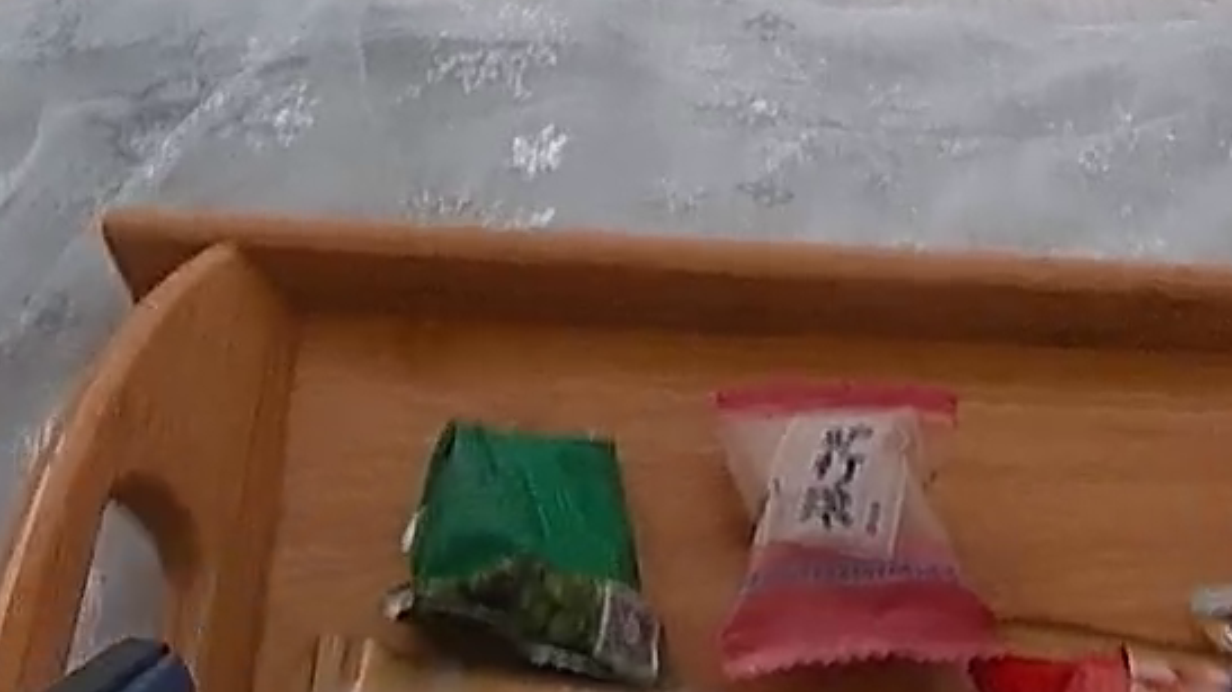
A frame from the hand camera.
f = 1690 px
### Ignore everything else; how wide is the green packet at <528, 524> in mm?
It measures about 38mm.

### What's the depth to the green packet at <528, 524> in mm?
Estimated at 268mm.

